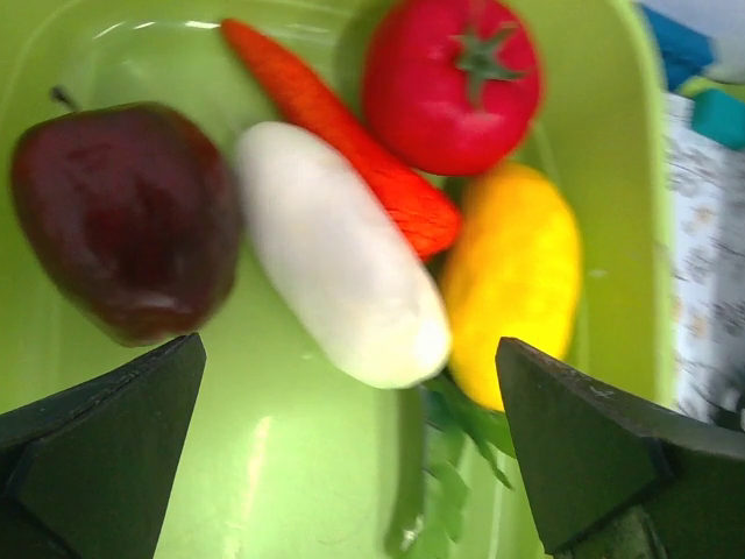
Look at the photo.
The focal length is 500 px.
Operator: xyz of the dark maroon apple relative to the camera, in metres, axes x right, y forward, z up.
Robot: (-0.072, 0.153, 0.034)
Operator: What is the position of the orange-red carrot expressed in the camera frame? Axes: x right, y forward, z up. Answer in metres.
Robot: (0.029, 0.222, 0.035)
